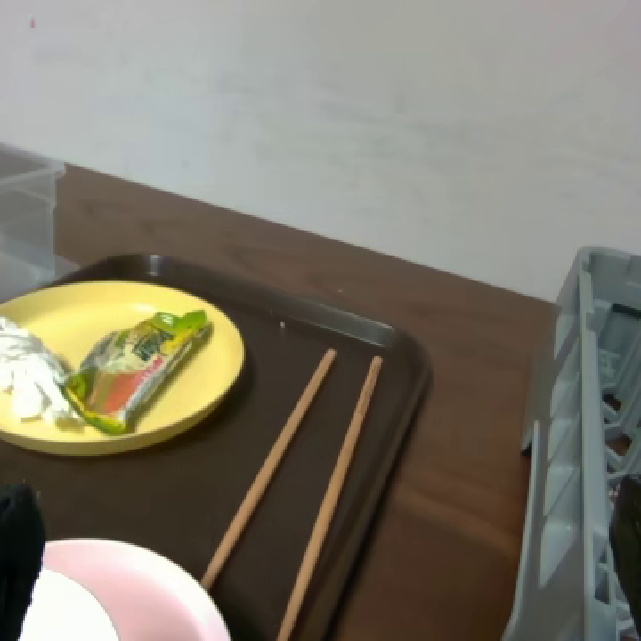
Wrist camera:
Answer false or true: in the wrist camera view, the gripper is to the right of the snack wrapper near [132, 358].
true

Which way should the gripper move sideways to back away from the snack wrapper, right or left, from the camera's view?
right

